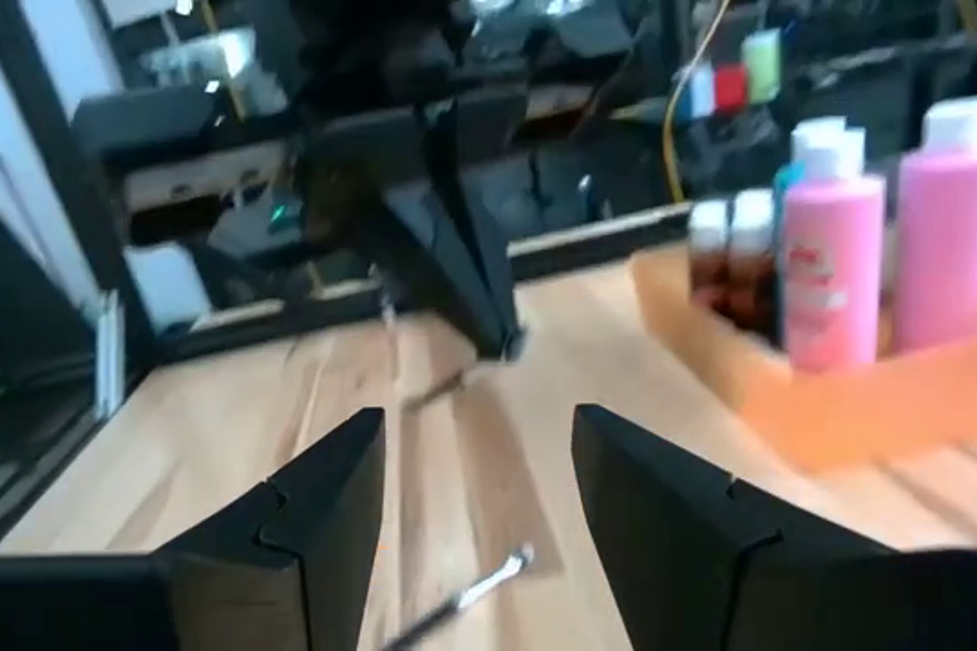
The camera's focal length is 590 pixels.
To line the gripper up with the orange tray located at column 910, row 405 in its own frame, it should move 9.4 inches right and 3.6 inches down.
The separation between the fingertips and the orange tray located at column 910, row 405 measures 12.2 inches.
